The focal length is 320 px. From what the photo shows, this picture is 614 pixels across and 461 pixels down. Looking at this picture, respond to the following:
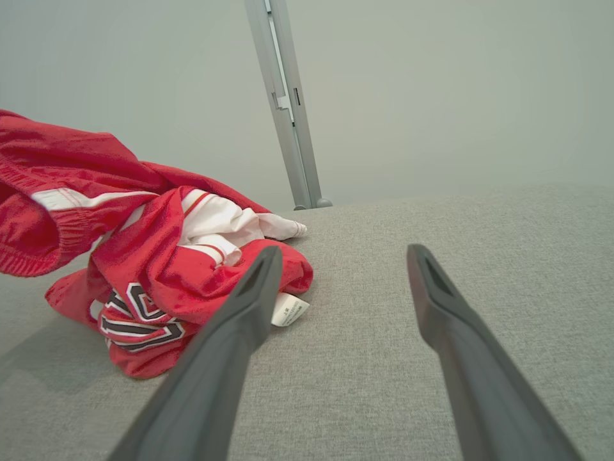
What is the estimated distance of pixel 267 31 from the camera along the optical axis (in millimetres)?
624

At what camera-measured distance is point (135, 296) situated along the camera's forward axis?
0.229 m

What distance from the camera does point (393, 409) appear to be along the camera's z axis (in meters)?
0.188

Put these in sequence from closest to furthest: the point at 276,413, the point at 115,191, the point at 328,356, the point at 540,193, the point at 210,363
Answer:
the point at 210,363 → the point at 276,413 → the point at 328,356 → the point at 115,191 → the point at 540,193

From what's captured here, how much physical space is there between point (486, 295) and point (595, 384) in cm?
9.0

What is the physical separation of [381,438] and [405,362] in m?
0.052

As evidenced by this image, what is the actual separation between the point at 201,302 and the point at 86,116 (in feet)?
2.459

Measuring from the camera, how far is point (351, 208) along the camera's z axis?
0.448 m

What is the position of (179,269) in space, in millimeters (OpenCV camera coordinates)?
(-92, 29, 235)

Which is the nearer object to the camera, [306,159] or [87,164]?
[87,164]

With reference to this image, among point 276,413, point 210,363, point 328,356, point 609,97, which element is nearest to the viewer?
point 210,363

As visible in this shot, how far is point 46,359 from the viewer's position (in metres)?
0.286

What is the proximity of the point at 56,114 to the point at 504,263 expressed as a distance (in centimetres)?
95.5

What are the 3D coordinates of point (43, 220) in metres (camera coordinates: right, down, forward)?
(-0.175, -0.007, 0.219)

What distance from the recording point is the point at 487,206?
0.374 m

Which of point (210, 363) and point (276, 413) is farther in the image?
point (276, 413)

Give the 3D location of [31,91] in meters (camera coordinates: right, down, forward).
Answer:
(-0.629, -0.316, 0.741)

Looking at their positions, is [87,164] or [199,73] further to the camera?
[199,73]

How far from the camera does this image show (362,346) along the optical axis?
230mm

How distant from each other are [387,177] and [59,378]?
26.28 inches

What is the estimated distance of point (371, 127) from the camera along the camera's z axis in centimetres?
69.1

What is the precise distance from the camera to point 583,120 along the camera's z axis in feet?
2.009

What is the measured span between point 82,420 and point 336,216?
0.318 m
